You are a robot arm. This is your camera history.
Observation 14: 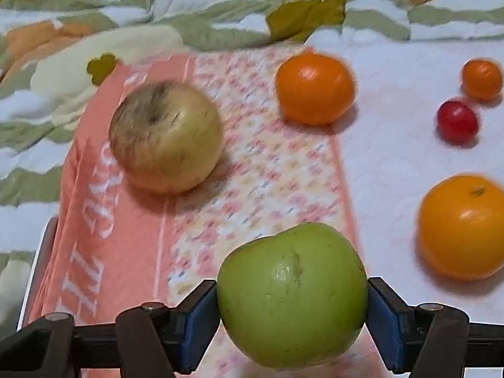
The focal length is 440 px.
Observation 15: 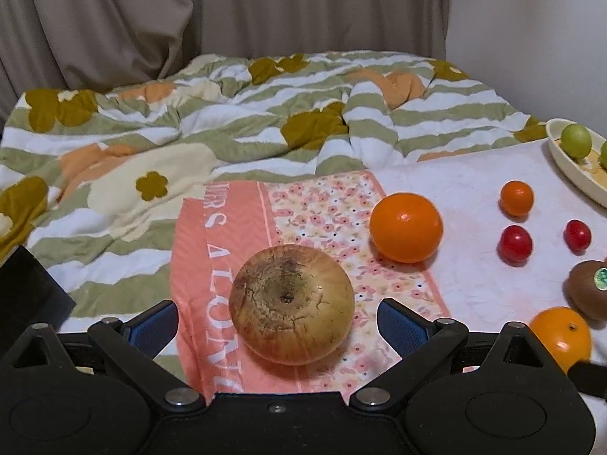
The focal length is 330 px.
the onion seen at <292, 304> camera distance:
167 millimetres
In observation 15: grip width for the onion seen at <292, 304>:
71 millimetres
